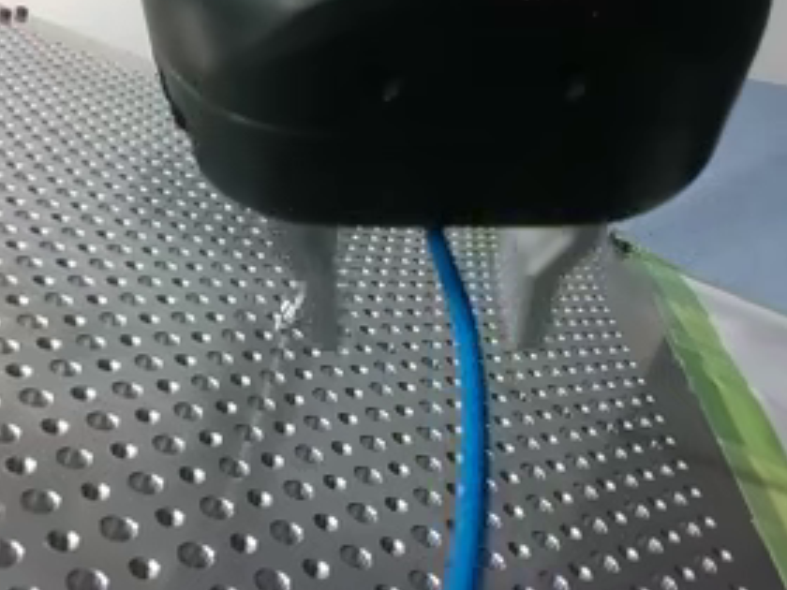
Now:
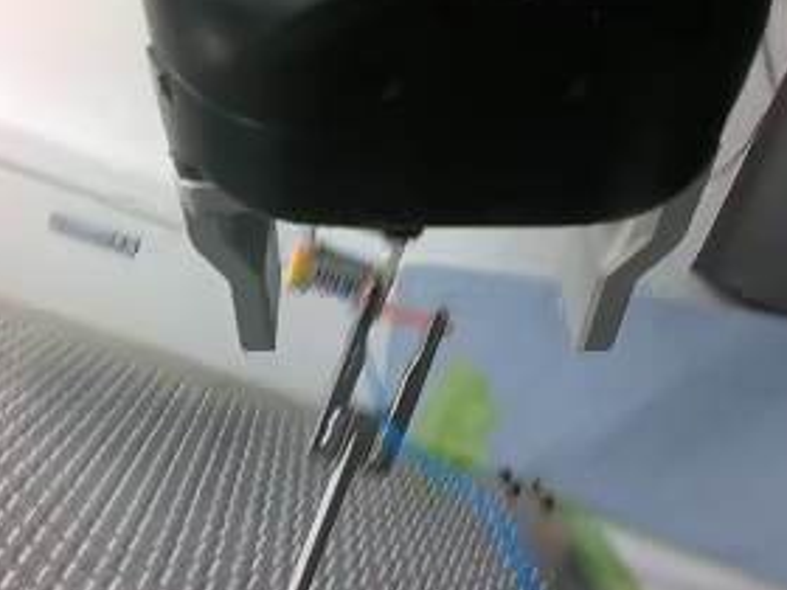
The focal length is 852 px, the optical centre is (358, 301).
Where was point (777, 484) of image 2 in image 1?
out of view
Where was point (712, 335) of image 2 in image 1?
out of view
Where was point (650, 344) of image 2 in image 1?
[758, 128]
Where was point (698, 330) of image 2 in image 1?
out of view
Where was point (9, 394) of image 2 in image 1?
[93, 101]
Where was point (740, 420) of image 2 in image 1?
out of view
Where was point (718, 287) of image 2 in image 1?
out of view
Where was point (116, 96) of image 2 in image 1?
out of view
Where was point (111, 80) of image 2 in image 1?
out of view
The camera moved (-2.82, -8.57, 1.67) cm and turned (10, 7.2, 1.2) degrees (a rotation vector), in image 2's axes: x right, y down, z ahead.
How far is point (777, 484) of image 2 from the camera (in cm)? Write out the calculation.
Match in image 1: out of view, so can't triangulate
Depth: about 92.3 cm
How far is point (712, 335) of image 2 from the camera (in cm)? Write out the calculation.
Match in image 1: out of view, so can't triangulate
Depth: about 112.5 cm
